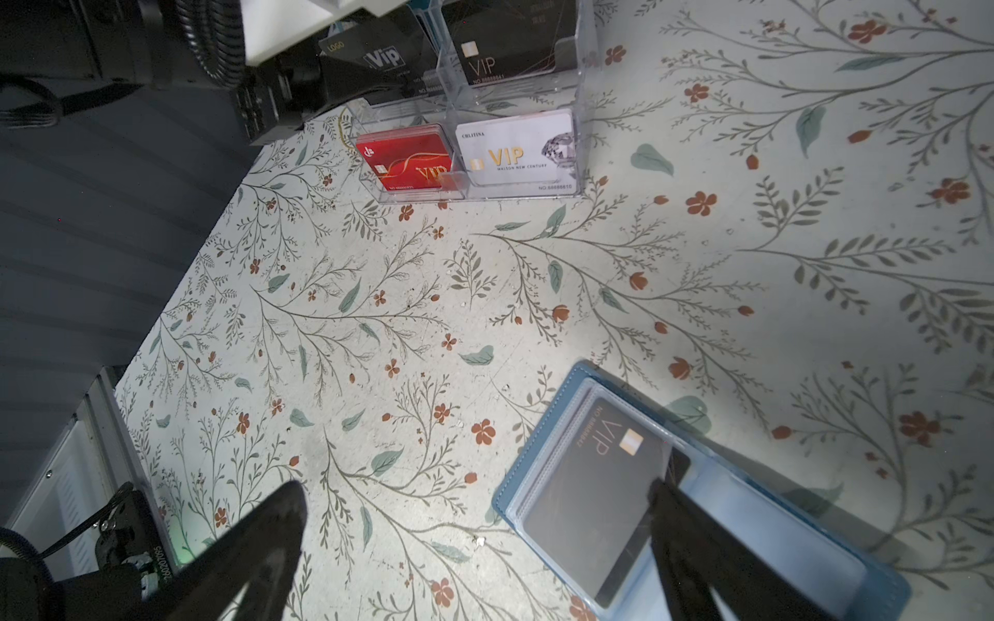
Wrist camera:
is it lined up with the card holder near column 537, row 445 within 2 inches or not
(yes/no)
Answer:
no
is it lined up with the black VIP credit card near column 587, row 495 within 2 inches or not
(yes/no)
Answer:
no
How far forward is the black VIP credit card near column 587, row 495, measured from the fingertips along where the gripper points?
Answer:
6.8 centimetres
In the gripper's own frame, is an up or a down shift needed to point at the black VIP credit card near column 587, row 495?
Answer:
down
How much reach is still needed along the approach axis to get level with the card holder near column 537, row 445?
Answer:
9.7 centimetres
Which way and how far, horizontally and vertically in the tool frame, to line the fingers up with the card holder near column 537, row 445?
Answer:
right 3.8 centimetres, down 8.7 centimetres
